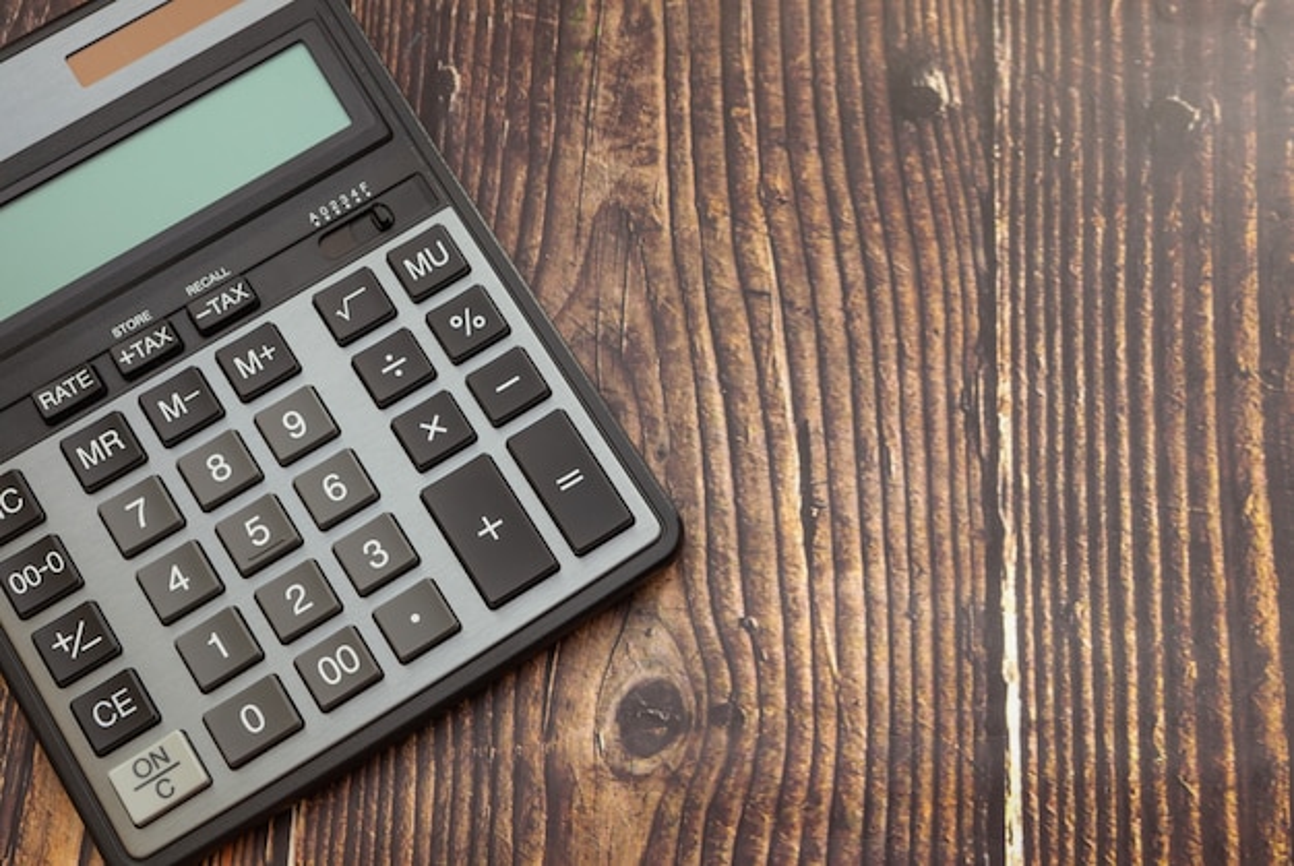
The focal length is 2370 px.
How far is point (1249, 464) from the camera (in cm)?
56.4
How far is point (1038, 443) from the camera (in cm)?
56.8
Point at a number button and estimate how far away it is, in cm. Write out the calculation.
Position in the image: (253, 722)
Endpoints: (218, 745), (290, 699)
Size in the image = sqrt((290 - 218)**2 + (745 - 699)**2) = 85 px
Actual size ~ 1.9 cm
Distance = focal length * actual size / size in the image = 2370 * 1.9 / 85 = 53.0 cm
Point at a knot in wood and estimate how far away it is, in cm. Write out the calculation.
Position in the image: (652, 718)
Endpoints: (631, 755), (670, 683)
Size in the image = sqrt((670 - 631)**2 + (755 - 683)**2) = 82 px
Actual size ~ 1.9 cm
Distance = focal length * actual size / size in the image = 2370 * 1.9 / 82 = 54.9 cm
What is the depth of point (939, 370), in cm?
57.6
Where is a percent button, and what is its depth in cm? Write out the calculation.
Position in the image: (468, 325)
Endpoints: (439, 339), (497, 308)
Size in the image = sqrt((497 - 439)**2 + (339 - 308)**2) = 66 px
Actual size ~ 1.6 cm
Distance = focal length * actual size / size in the image = 2370 * 1.6 / 66 = 57.5 cm
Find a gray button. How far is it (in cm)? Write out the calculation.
Position in the image: (158, 778)
Endpoints: (122, 802), (195, 753)
Size in the image = sqrt((195 - 122)**2 + (802 - 753)**2) = 88 px
Actual size ~ 2.0 cm
Distance = focal length * actual size / size in the image = 2370 * 2.0 / 88 = 53.9 cm
